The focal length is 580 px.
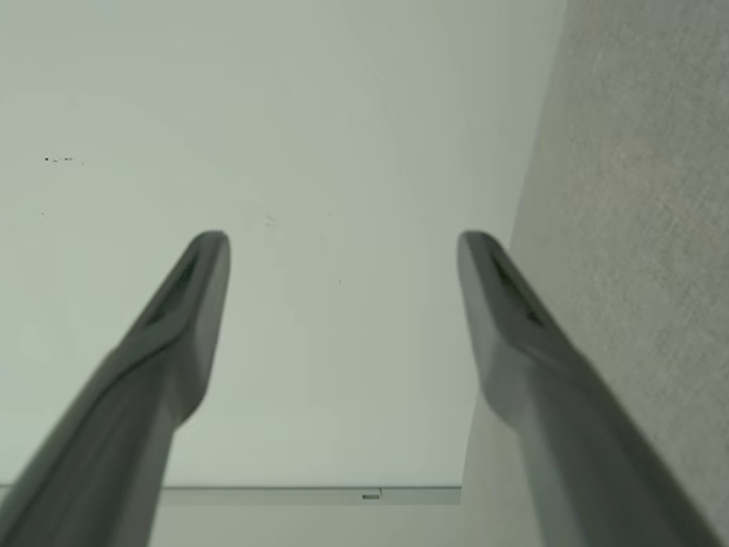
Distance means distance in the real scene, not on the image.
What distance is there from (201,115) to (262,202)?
0.437 feet

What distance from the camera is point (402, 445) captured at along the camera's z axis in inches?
42.00

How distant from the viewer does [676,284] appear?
0.793ft

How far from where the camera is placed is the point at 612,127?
29.7cm

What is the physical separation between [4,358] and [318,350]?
1.661 feet

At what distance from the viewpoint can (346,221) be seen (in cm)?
73.2

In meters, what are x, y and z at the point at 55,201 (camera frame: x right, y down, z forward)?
(-0.395, -0.092, 0.707)

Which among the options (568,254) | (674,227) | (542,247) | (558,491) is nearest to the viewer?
(558,491)

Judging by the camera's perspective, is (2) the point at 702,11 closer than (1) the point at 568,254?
Yes

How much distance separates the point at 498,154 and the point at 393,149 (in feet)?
0.401

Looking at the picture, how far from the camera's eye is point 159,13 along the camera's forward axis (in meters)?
0.558

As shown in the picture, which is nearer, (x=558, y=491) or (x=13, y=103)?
(x=558, y=491)

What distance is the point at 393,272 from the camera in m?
0.789

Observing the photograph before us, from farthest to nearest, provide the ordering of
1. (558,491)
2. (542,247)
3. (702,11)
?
(542,247)
(702,11)
(558,491)

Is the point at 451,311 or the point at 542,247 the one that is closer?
the point at 542,247

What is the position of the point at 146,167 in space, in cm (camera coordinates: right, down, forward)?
(-26.6, -13.0, 67.8)

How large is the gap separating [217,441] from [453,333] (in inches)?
19.42

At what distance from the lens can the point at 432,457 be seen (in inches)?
42.82

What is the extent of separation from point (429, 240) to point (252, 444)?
1.810 feet

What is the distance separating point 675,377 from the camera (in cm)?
24.5

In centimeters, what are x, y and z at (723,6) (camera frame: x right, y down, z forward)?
(13.3, -9.8, 20.5)

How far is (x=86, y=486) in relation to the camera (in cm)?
6.6

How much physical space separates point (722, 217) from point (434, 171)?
48.4 centimetres
